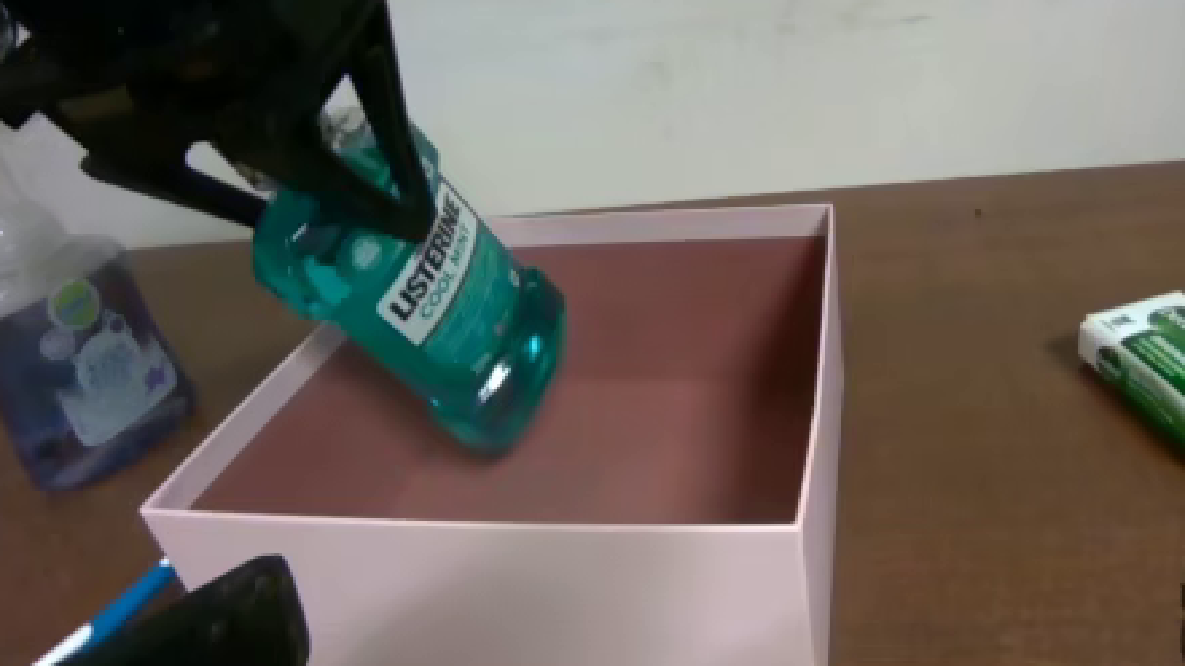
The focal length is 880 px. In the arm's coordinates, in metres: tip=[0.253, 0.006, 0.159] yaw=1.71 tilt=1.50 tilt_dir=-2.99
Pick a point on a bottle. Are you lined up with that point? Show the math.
Bottle: pixel (38, 312)
Going straight down, the gripper lands: below the image
Error right in the image ≈ -0.325 m
Error up in the image ≈ 0.268 m
Image right, in the arm's axes = (cos(yaw), sin(yaw)) = (cos(1.71), sin(1.71)) = (-0.139, 0.990)
Image up, in the arm's axes = (-sin(yaw), cos(yaw)) = (-0.990, -0.139)
Move = error right × image right + error up × image up = -0.325 × (-0.139, 0.990) + 0.268 × (-0.990, -0.139) = (-0.220, -0.359) m
New position = tip + move = (0.253, 0.006) + (-0.220, -0.359) = (0.033, -0.353) m
Distance to move = √((-0.220)² + (-0.359)²) = 0.421 m
Lined up (within 0.02 m)? 0.421 ≥ 0.02, so no
